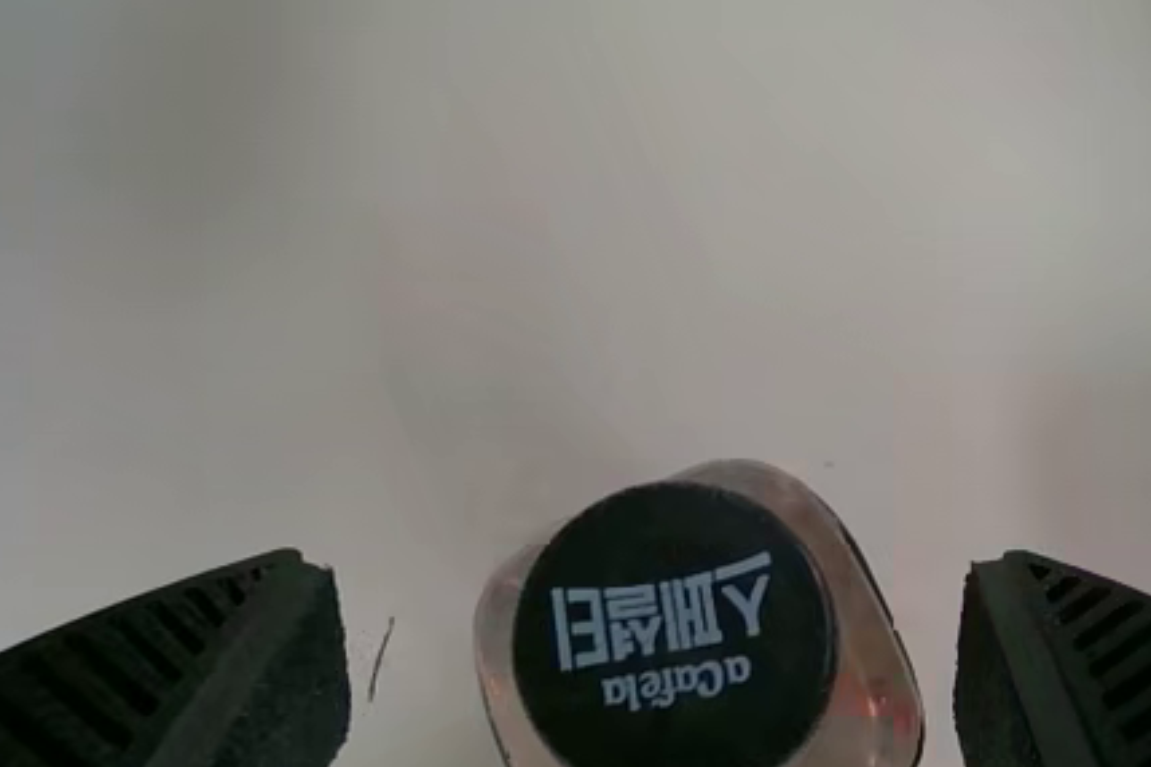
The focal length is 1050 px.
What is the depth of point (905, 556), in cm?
29.2
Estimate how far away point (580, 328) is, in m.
0.31
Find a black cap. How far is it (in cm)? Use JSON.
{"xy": [677, 623], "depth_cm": 12.2}
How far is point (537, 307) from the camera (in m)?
0.31
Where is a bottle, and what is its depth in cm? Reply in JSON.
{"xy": [696, 674], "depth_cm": 12.1}
